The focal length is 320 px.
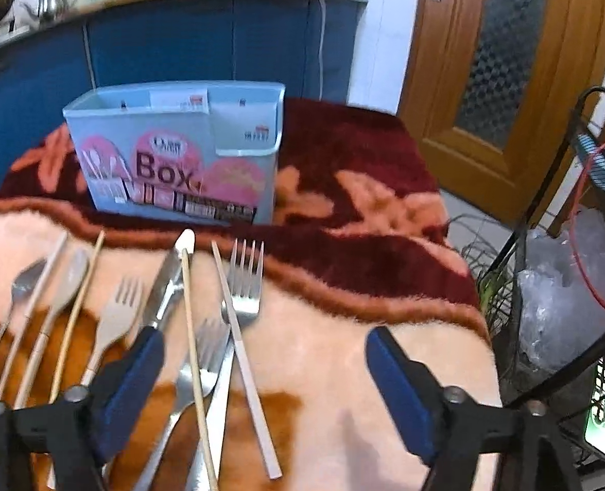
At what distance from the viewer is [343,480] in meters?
0.14

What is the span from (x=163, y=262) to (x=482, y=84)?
136.9cm

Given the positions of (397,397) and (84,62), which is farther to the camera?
(84,62)

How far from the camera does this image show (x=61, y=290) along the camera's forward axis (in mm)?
192

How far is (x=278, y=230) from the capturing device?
27.0 centimetres

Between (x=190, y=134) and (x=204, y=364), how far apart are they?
0.16 metres

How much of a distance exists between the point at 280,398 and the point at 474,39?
1387 millimetres

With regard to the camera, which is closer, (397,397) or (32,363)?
(397,397)

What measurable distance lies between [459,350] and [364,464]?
0.11 m

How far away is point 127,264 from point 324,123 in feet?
1.09

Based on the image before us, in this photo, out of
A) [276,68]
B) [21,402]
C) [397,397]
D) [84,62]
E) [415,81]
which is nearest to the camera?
[397,397]

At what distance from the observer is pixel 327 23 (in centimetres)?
110.7

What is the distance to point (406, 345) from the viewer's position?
0.21m

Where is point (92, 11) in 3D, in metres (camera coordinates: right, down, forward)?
(-0.458, -0.552, 0.453)

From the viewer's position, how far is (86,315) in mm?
187

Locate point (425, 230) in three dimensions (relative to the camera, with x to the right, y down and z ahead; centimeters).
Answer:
(12.6, -1.5, 30.7)

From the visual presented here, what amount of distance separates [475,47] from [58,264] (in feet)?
4.71

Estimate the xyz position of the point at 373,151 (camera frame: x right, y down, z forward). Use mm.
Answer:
(94, -121, 390)

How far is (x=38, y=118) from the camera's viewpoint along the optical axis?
513mm

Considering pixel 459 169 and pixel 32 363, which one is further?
pixel 459 169

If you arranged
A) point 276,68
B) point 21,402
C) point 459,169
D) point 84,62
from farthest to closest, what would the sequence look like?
point 459,169
point 276,68
point 84,62
point 21,402

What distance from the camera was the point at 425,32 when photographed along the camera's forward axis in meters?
1.02

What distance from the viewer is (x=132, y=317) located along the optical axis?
0.19 metres
